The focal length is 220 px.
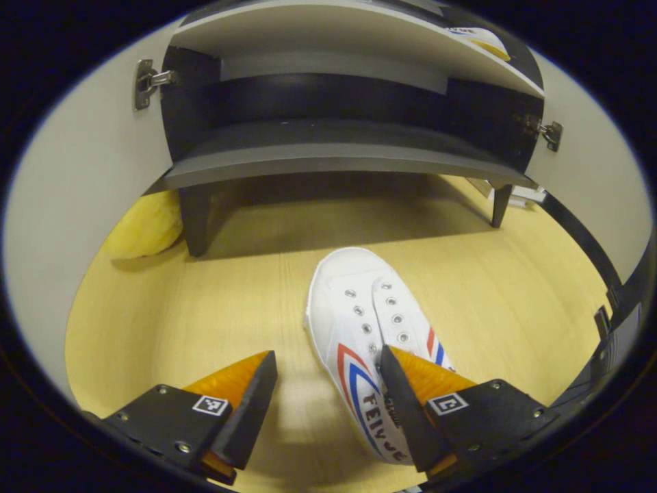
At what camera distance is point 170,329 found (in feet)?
0.429

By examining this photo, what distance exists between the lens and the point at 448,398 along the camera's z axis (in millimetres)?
59

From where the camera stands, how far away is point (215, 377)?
8.5cm

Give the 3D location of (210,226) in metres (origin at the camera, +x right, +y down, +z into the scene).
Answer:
(-0.124, -0.024, 0.205)

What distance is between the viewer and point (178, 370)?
0.111 metres

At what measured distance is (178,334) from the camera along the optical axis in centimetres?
12.9

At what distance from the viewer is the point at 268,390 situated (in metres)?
0.099

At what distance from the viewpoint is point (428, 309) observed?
158mm

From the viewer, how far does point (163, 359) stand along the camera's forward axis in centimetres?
11.4

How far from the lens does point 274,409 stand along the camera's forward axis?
105 millimetres
